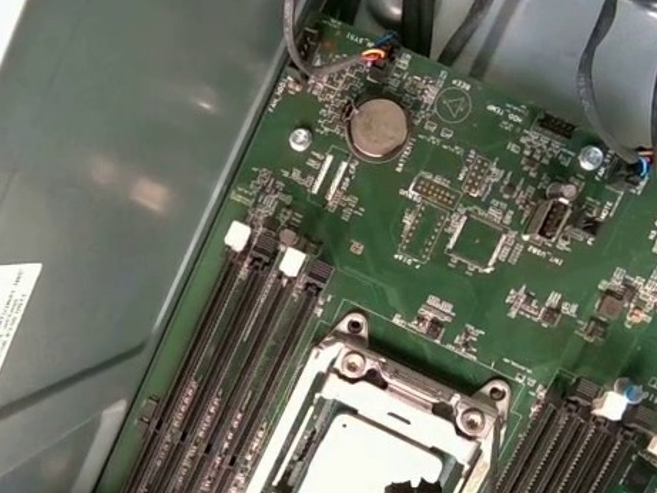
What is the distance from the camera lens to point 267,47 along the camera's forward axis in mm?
187

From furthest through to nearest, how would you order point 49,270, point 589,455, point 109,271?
point 589,455 > point 109,271 > point 49,270

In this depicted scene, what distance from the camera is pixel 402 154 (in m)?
0.20

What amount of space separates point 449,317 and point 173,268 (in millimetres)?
99

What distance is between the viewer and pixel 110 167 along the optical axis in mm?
117

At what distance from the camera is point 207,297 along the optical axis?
0.20 meters

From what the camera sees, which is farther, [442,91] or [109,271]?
[442,91]

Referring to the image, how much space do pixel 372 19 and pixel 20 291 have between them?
6.68 inches

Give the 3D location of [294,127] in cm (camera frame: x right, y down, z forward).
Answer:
(-1.2, -4.2, 20.5)

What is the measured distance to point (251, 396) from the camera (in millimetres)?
203

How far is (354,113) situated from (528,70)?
70 mm

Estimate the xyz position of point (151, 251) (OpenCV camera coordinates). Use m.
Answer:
(-0.052, 0.001, 0.164)

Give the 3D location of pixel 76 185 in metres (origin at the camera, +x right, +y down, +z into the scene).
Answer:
(-0.048, -0.012, 0.106)

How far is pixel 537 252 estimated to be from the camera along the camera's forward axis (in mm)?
201

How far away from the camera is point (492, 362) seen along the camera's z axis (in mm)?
201

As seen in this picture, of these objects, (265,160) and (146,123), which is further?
(265,160)

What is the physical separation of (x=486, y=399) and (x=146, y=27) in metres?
0.16

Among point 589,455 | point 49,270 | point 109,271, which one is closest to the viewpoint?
point 49,270

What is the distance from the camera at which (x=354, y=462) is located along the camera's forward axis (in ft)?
0.64

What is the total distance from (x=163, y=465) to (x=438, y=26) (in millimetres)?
194

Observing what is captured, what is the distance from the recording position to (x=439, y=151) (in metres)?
0.20

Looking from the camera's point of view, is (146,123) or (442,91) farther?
(442,91)

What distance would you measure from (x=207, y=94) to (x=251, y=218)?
0.06 m
